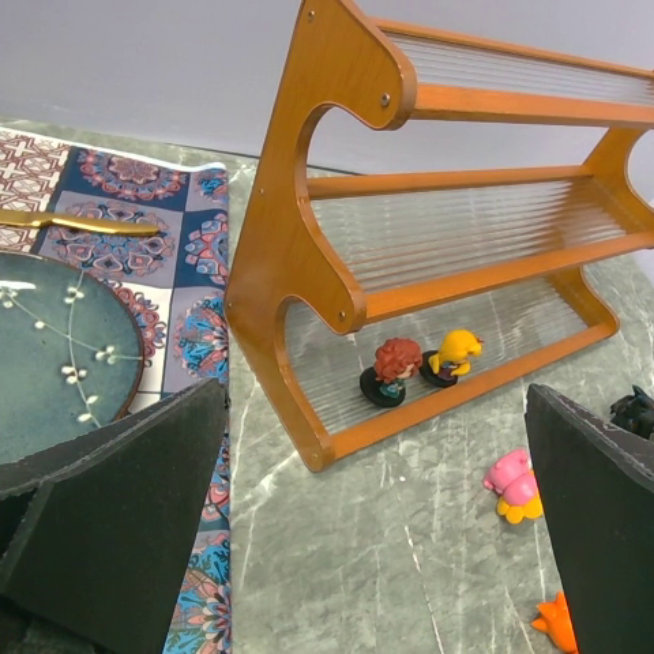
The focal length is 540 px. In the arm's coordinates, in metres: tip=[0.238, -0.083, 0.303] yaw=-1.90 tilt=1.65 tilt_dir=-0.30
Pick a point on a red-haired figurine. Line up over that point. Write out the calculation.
Red-haired figurine: pixel (399, 354)
Where the gripper would land: (210, 645)
Error right in the image ≈ 0.099 m
Error up in the image ≈ 0.222 m
Image right, in the arm's axes = (cos(yaw), sin(yaw)) = (cos(-1.90), sin(-1.90)) = (-0.323, -0.946)
Image up, in the arm's axes = (-sin(yaw), cos(yaw)) = (0.946, -0.323)
Move = error right * image right + error up * image up = 0.099 * (-0.323, -0.946) + 0.222 * (0.946, -0.323) = (0.178, -0.165) m
New position = tip + move = (0.238, -0.083) + (0.178, -0.165) = (0.416, -0.248) m
Length of the move = sqrt(0.178^2 + (-0.165)^2) = 0.243 m
Already lined up (within 0.02 m)? 0.243 >= 0.02, so no
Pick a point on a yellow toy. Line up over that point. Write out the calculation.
Yellow toy: pixel (442, 368)
Where the gripper would land: (210, 645)
Error right in the image ≈ 0.160 m
Error up in the image ≈ 0.253 m
Image right, in the arm's axes = (cos(yaw), sin(yaw)) = (cos(-1.90), sin(-1.90)) = (-0.323, -0.946)
Image up, in the arm's axes = (-sin(yaw), cos(yaw)) = (0.946, -0.323)
Move = error right * image right + error up * image up = 0.160 * (-0.323, -0.946) + 0.253 * (0.946, -0.323) = (0.188, -0.233) m
New position = tip + move = (0.238, -0.083) + (0.188, -0.233) = (0.426, -0.316) m
Length of the move = sqrt(0.188^2 + (-0.233)^2) = 0.299 m
Already lined up (within 0.02 m)? 0.299 >= 0.02, so no
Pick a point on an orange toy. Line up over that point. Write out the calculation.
Orange toy: pixel (553, 620)
Where the gripper would land: (210, 645)
Error right in the image ≈ 0.259 m
Error up in the image ≈ 0.039 m
Image right, in the arm's axes = (cos(yaw), sin(yaw)) = (cos(-1.90), sin(-1.90)) = (-0.323, -0.946)
Image up, in the arm's axes = (-sin(yaw), cos(yaw)) = (0.946, -0.323)
Move = error right * image right + error up * image up = 0.259 * (-0.323, -0.946) + 0.039 * (0.946, -0.323) = (-0.047, -0.258) m
New position = tip + move = (0.238, -0.083) + (-0.047, -0.258) = (0.191, -0.341) m
Length of the move = sqrt((-0.047)^2 + (-0.258)^2) = 0.262 m
Already lined up (within 0.02 m)? 0.262 >= 0.02, so no
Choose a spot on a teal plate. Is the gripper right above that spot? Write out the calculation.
Teal plate: pixel (51, 341)
Where the gripper would land: (210, 645)
Error right in the image ≈ -0.174 m
Error up in the image ≈ 0.192 m
Image right, in the arm's axes = (cos(yaw), sin(yaw)) = (cos(-1.90), sin(-1.90)) = (-0.323, -0.946)
Image up, in the arm's axes = (-sin(yaw), cos(yaw)) = (0.946, -0.323)
Move = error right * image right + error up * image up = -0.174 * (-0.323, -0.946) + 0.192 * (0.946, -0.323) = (0.238, 0.103) m
New position = tip + move = (0.238, -0.083) + (0.238, 0.103) = (0.476, 0.020) m
Length of the move = sqrt(0.238^2 + 0.103^2) = 0.259 m
Lined up (within 0.02 m)? 0.259 >= 0.02, so no
